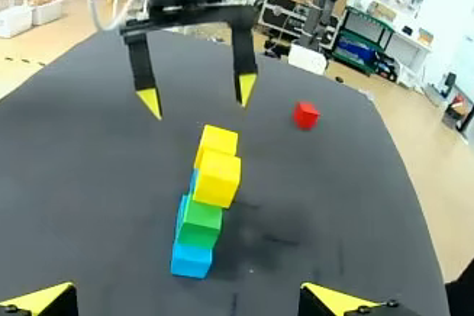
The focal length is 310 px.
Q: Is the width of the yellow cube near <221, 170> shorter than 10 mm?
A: nope
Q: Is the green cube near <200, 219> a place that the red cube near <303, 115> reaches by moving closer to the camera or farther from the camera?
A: closer
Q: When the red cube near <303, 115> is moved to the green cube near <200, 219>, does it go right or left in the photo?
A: left
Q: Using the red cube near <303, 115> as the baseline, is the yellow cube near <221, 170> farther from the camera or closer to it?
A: closer
